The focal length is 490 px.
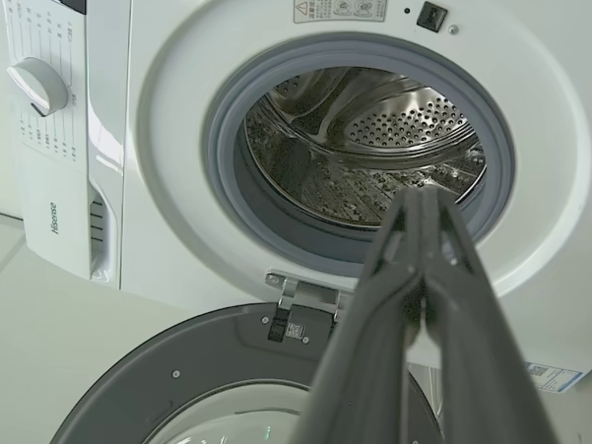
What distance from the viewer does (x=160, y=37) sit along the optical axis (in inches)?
17.86

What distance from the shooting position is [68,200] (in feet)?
2.10

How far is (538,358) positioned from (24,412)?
112.5 centimetres

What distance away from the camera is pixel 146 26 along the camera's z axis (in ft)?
1.48

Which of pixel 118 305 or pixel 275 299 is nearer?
pixel 275 299

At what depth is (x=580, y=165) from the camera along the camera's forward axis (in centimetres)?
45.7

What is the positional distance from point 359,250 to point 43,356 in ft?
3.27

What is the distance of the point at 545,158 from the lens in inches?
18.41

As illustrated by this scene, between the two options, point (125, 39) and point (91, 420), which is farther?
point (91, 420)

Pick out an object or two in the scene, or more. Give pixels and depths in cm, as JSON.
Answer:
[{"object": "door", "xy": [183, 408], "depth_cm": 62.3}]

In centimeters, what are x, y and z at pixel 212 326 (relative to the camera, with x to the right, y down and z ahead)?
(-9.9, 12.5, 64.9)

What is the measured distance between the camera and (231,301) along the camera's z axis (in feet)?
2.34

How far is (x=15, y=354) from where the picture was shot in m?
1.34

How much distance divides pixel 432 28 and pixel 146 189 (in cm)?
36.5

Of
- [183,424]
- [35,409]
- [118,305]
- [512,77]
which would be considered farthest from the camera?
[118,305]

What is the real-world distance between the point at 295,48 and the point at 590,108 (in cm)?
28.2

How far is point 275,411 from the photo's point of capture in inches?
24.33

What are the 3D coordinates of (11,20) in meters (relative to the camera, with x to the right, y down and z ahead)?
(-0.257, -0.187, 0.493)
